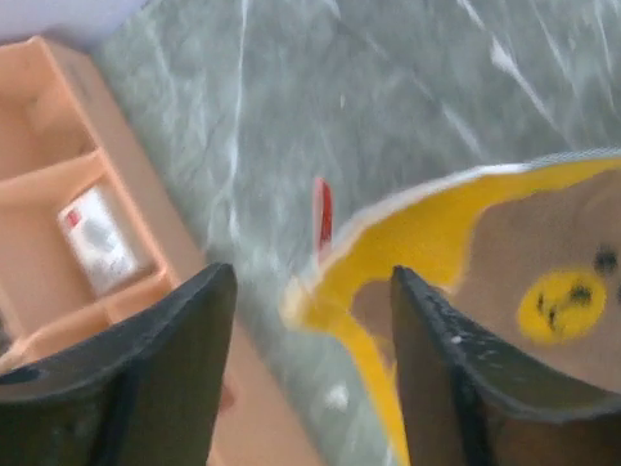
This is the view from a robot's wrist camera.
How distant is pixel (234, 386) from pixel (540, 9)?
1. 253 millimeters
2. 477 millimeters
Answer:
1
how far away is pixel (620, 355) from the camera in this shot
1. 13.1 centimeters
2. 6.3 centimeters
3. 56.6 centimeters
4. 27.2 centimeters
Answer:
4
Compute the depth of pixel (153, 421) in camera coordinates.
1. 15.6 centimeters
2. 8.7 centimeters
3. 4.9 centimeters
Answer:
2
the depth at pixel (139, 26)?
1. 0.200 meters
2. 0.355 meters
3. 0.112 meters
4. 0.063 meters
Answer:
2
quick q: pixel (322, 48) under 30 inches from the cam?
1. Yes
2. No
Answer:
1
